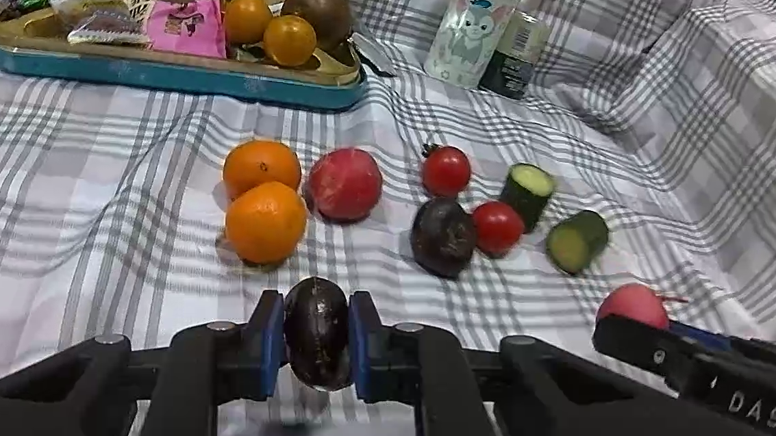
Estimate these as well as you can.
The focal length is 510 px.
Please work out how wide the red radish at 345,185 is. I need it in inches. About 1.7 inches
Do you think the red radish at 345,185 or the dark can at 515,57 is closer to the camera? The red radish
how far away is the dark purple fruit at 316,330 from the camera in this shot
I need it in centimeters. About 14.2 centimeters
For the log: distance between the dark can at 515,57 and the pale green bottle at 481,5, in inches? About 3.1 inches
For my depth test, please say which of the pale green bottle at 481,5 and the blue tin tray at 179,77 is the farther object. The pale green bottle
